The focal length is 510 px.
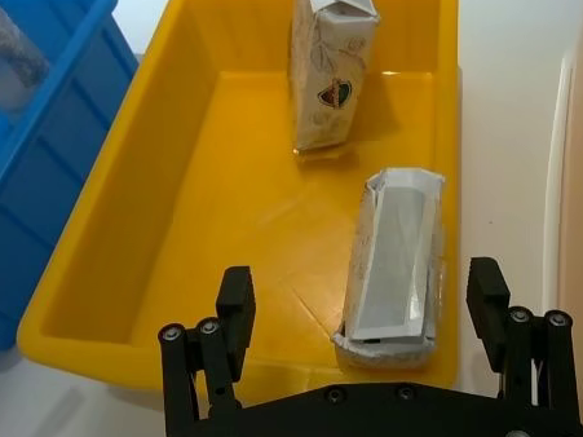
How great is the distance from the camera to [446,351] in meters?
0.188

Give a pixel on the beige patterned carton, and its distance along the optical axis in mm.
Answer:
(327, 61), 258 mm

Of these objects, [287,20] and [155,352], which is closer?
[155,352]

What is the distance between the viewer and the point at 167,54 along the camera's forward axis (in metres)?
0.312

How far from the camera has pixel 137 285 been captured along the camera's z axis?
292 millimetres

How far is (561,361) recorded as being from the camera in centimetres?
13.7

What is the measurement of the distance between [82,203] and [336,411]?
0.182m

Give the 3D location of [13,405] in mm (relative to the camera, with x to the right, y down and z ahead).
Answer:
(-146, 98, 284)

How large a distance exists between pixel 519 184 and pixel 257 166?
0.163m

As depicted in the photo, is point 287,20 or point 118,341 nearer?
point 118,341

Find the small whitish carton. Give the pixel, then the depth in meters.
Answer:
(398, 263), 0.165 meters

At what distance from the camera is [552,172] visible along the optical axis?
0.960ft

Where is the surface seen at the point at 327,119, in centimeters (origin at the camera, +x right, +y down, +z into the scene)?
(2.1, -5.8, 29.4)

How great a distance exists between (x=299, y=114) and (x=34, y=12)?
0.689 feet

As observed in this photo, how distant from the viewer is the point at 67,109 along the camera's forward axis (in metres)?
0.318

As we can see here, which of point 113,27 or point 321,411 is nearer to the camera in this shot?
point 321,411

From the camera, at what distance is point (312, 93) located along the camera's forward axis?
277mm

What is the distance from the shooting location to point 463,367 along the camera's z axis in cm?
25.0

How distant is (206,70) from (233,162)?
0.242ft
